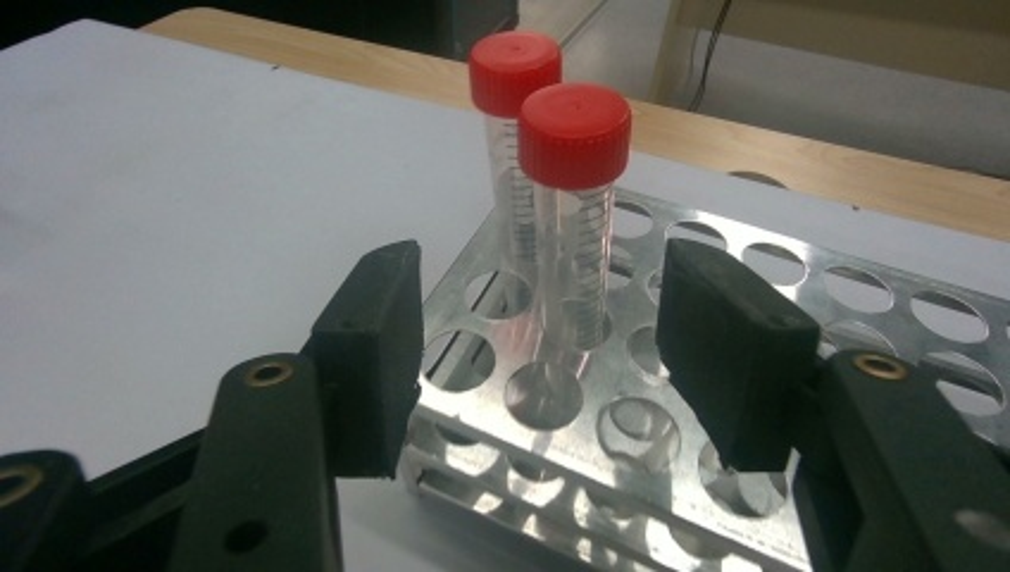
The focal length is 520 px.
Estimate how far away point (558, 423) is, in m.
0.120
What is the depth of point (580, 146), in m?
0.089
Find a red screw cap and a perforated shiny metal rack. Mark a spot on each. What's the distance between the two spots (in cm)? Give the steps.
Red screw cap: pixel (518, 56), depth ≈ 11.1 cm
Perforated shiny metal rack: pixel (558, 444), depth ≈ 11.6 cm
Gap across the image ≈ 8.6 cm
Depth gap = 11.6 − 11.1 = 0.5 cm
Total distance = √(gap across the image² + depth gap²) = √(8.6² + 0.5²) = 8.6 cm
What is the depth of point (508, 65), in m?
0.110
